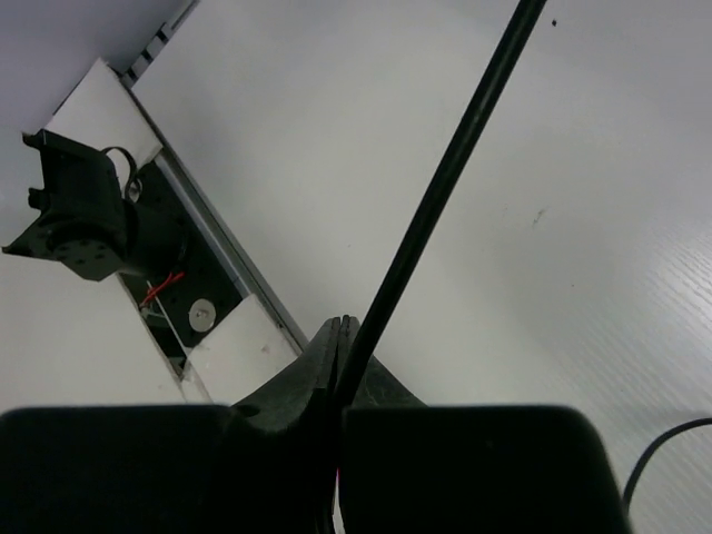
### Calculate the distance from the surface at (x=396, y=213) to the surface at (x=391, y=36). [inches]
6 in

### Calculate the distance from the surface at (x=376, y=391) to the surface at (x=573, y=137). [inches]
11 in

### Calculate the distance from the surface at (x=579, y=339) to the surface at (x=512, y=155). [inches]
5 in

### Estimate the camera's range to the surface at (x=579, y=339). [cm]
27 cm

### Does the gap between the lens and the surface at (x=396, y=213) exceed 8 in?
yep

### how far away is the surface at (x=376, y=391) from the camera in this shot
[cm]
8 cm

